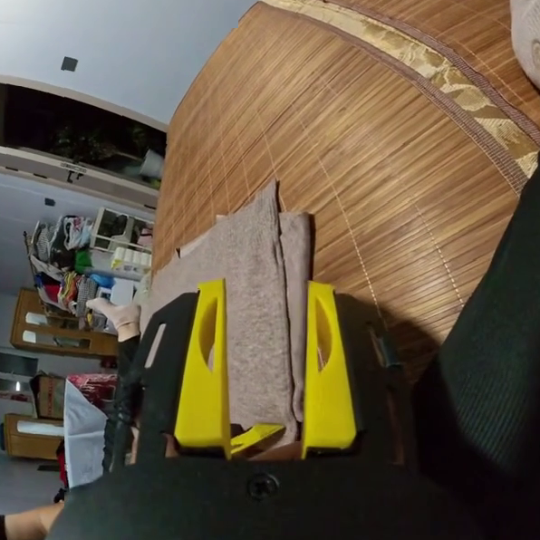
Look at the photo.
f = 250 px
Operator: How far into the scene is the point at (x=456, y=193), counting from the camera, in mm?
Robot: I'd estimate 180 millimeters.
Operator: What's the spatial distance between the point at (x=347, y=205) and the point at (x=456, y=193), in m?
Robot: It's about 0.119 meters.
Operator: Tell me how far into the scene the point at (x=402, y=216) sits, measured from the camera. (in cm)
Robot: About 21.8 centimeters.
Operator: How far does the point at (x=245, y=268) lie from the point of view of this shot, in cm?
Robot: It's roughly 37.8 centimeters from the lens.
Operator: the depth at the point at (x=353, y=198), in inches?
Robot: It's about 10.5 inches away.
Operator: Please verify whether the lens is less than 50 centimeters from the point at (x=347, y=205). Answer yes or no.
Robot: Yes.
